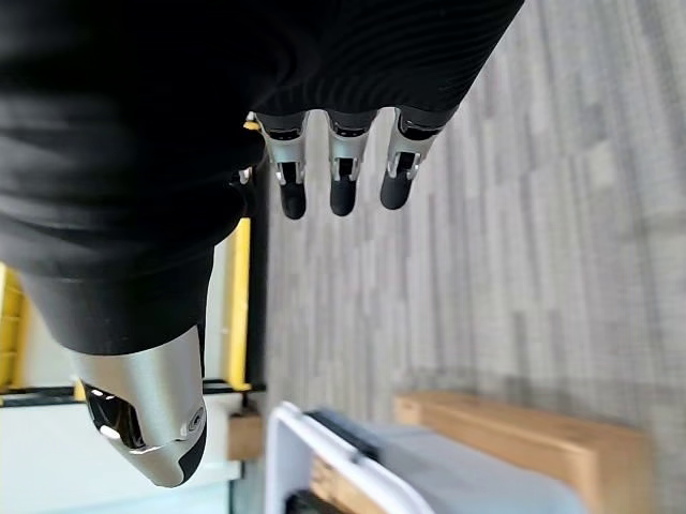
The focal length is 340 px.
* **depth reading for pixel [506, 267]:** 0.67 meters
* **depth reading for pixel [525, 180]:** 0.65 meters
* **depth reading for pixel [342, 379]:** 1.11 meters
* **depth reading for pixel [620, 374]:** 0.50 meters
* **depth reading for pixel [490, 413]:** 0.57 meters
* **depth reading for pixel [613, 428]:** 0.49 meters
